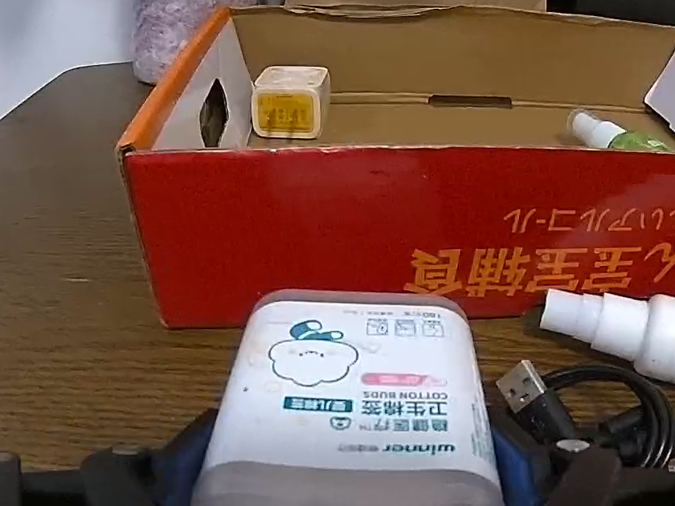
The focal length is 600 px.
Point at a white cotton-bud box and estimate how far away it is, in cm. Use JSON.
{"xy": [349, 396], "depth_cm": 12.5}
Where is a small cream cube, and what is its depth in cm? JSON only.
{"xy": [288, 100], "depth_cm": 32.6}
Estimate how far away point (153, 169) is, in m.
0.169
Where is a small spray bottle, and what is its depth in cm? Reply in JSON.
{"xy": [606, 132], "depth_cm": 30.2}
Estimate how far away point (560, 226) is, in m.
0.189
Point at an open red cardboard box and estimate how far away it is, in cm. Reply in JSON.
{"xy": [437, 219], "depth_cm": 18.4}
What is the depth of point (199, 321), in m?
0.208
